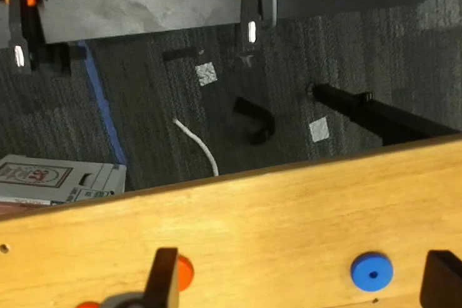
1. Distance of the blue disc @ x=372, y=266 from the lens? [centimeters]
It's about 41.5 centimeters away.
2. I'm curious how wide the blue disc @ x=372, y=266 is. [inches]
It measures about 1.5 inches.
